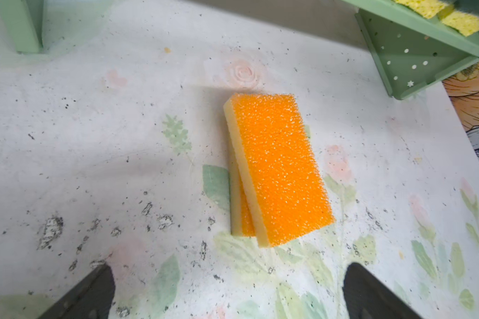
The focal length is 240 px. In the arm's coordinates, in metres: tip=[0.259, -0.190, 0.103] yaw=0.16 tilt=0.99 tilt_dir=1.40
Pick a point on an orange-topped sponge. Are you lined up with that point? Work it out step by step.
Orange-topped sponge: at (286, 197)
Spot straight below the gripper: (170, 274)
Gap right in the image ≈ 0.075 m
Gap up in the image ≈ 0.050 m
Image right, in the arm's axes = (cos(yaw), sin(yaw)) = (cos(0.16), sin(0.16)) = (0.987, 0.159)
Image up, in the arm's axes = (-sin(yaw), cos(yaw)) = (-0.159, 0.987)
Move = gap right · image right + gap up · image up = 0.075 · (0.987, 0.159) + 0.050 · (-0.159, 0.987) = (0.066, 0.061) m
Goal = tip + move = (0.259, -0.190) + (0.066, 0.061) = (0.325, -0.129) m
Distance to move = √(0.066² + 0.061²) = 0.090 m
Lined up (within 0.02 m)? 0.090 ≥ 0.02, so no
